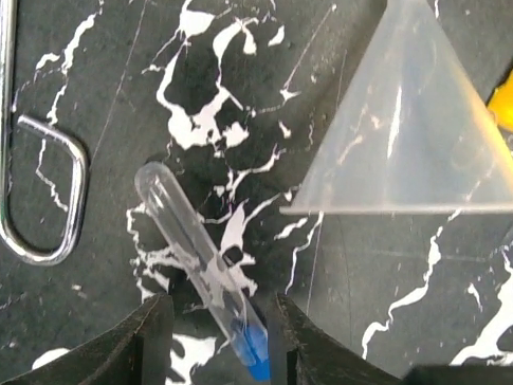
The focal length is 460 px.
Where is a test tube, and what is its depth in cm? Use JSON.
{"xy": [169, 209], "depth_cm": 14.9}
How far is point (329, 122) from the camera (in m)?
0.140
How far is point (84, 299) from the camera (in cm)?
16.8
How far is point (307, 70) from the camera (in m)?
0.135
